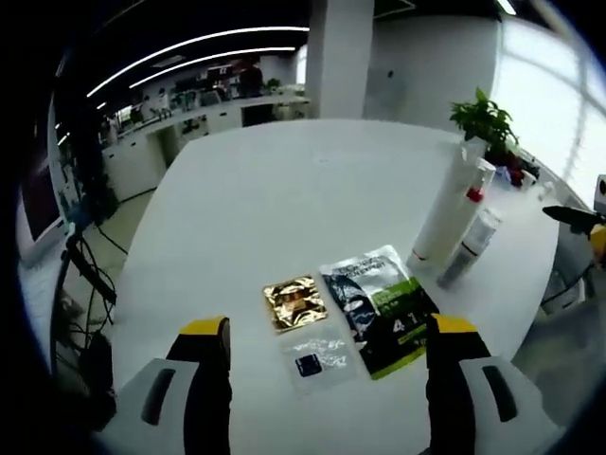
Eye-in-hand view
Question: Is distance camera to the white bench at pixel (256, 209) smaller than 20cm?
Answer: no

